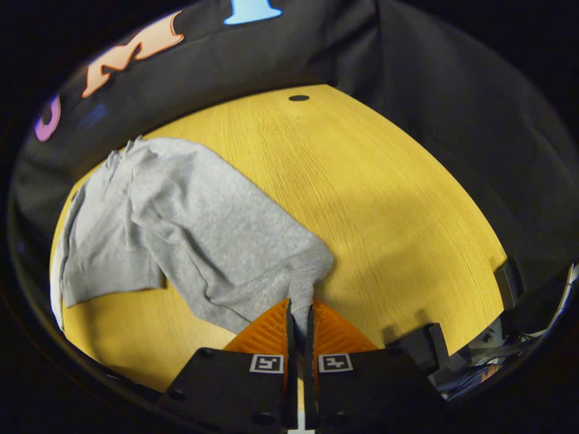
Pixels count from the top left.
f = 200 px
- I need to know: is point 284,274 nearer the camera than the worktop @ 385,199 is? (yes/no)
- Yes.
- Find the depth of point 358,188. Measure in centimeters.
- Roughly 22.7 centimeters from the viewpoint.
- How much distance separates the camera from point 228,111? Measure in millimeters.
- I'd estimate 423 millimeters.
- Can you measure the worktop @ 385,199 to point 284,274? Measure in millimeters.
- Straight line: 155 millimeters.
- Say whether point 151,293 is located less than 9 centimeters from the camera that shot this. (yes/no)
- No.
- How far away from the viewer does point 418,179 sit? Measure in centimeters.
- Depth: 22.5 centimeters.
